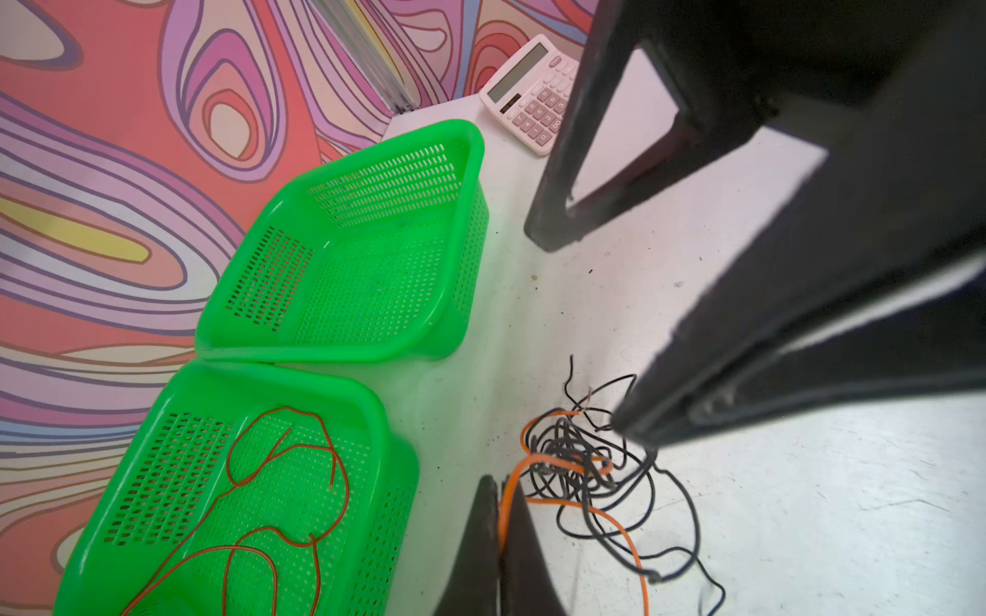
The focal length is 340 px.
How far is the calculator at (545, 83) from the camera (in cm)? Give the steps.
Actual span ≈ 12.0 cm
Edges: (508, 129), (567, 56)
Apparent span = √((567 − 508)² + (129 − 56)²) = 94 px
Depth = focal length × actual span ÷ apparent span = 340 × 12.0 ÷ 94 = 43.4 cm
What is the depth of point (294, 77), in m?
0.543
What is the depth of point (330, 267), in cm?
52.9
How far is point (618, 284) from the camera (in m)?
0.323
